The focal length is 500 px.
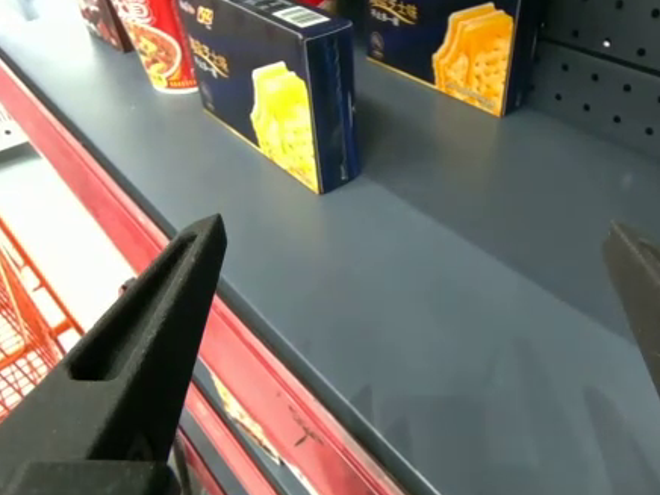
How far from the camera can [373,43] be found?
1.525 ft

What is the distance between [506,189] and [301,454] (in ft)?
0.674

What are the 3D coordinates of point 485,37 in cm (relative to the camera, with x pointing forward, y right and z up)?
(36.6, 11.9, 16.1)

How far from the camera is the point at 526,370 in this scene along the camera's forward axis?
22.6cm

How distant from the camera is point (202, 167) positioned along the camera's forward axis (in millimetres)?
368

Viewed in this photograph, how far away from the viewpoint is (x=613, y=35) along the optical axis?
1.088 feet

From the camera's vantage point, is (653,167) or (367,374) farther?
(653,167)

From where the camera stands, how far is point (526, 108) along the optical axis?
1.291 ft

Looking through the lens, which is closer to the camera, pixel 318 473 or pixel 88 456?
pixel 88 456

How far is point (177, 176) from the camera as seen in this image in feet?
1.190

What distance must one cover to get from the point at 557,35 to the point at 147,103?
0.343m

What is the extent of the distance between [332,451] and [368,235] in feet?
0.418

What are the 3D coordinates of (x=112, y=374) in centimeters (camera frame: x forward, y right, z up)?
(8.5, -3.5, -2.1)

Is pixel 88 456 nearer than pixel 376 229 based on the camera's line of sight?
Yes

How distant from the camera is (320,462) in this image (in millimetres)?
237

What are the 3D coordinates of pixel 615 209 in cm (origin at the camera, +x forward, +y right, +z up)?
(29.5, 18.1, 2.4)

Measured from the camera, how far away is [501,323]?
246 millimetres

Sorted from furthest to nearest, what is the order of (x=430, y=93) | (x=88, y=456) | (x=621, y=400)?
1. (x=430, y=93)
2. (x=621, y=400)
3. (x=88, y=456)

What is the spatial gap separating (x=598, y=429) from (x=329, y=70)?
0.229 metres

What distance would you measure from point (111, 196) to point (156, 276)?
0.281 metres

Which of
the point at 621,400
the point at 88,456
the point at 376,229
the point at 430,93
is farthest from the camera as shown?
the point at 430,93

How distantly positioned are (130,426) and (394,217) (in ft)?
0.809

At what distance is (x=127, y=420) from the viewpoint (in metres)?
0.077
